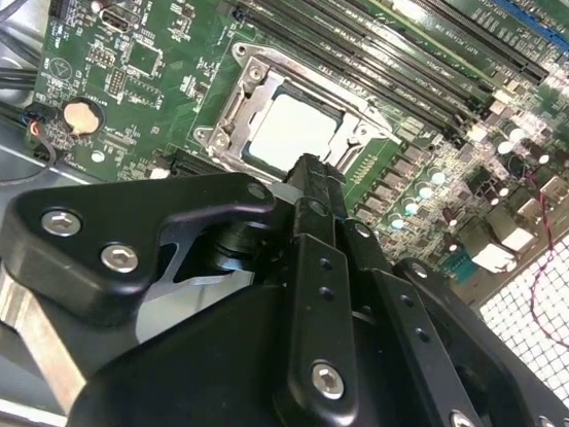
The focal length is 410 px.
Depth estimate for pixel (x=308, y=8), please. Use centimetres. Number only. 20.1
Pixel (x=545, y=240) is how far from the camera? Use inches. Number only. 9.6
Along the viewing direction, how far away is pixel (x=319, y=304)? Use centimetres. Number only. 7.8
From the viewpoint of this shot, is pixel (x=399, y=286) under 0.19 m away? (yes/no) Yes.
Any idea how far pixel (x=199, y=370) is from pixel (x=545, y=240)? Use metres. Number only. 0.250
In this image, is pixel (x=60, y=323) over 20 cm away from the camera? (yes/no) No.
